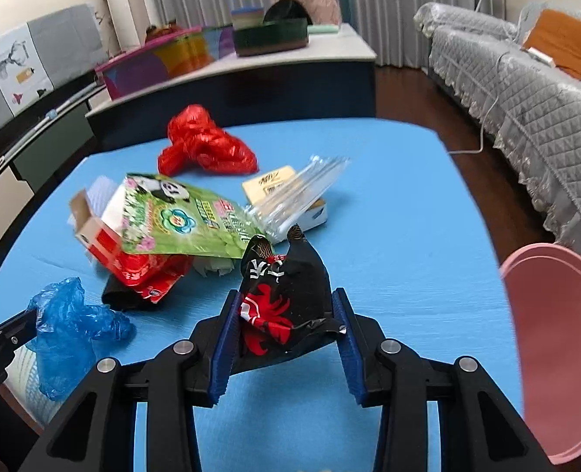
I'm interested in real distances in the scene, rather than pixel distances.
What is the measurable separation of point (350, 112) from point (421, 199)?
0.20m

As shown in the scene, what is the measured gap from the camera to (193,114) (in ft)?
0.94

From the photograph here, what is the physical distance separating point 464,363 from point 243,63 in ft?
1.48

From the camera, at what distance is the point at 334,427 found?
0.12 m

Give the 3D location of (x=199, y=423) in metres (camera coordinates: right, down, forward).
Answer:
(-0.057, 0.120, 0.133)

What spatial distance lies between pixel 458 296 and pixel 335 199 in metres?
0.14

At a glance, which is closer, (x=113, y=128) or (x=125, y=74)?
(x=125, y=74)

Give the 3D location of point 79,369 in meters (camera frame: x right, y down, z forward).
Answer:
(-0.151, 0.097, 0.129)

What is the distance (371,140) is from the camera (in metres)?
0.32

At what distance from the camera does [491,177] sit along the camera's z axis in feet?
2.37

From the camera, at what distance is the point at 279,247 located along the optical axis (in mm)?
222

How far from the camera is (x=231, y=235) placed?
20.0cm

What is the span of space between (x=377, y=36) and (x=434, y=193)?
6.821 ft

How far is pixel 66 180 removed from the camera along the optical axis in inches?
16.27

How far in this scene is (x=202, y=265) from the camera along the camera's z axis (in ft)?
0.67

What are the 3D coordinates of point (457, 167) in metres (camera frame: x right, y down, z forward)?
(0.584, -0.237, 0.780)

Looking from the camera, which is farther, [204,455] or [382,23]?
[382,23]

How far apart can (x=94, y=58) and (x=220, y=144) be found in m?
1.78

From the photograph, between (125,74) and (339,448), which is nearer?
(339,448)

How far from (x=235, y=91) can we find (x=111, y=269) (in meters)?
0.33

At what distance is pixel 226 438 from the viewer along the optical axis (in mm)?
126

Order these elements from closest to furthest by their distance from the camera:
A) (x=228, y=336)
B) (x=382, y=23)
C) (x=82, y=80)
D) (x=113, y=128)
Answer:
(x=228, y=336), (x=113, y=128), (x=82, y=80), (x=382, y=23)

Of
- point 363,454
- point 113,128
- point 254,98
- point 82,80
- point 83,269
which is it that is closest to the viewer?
point 363,454
